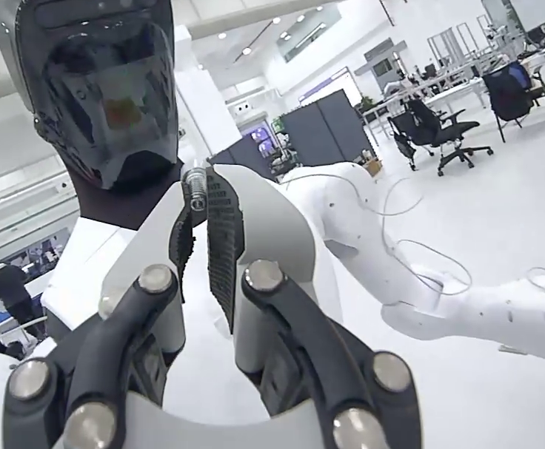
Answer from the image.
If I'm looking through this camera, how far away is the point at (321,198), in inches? 18.9 in
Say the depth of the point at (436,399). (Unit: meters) 1.607 m
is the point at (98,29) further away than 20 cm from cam yes
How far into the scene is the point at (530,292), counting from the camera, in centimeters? 49.0 cm
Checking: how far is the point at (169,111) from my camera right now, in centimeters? 36.7 cm
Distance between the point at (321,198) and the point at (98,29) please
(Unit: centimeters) 32.2 cm
